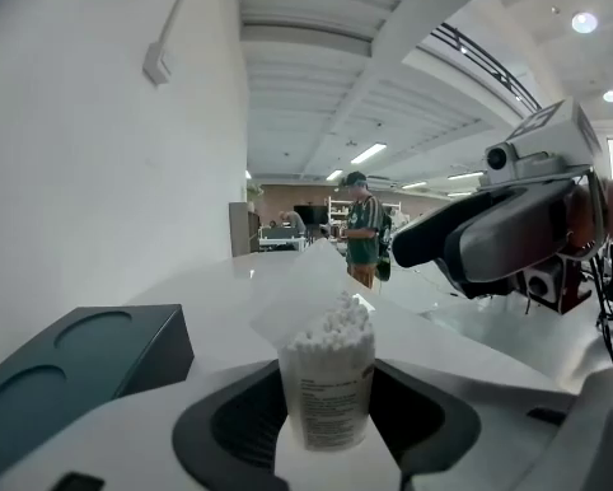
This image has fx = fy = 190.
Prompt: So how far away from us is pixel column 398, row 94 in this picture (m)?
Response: 2.0 meters.

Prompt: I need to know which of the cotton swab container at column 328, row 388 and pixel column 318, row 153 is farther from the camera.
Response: Pixel column 318, row 153.

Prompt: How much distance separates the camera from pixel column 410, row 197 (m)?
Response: 4.3 meters.

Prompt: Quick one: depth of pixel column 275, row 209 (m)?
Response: 4.3 meters.

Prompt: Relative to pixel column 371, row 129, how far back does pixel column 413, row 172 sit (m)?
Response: 1.1 meters.

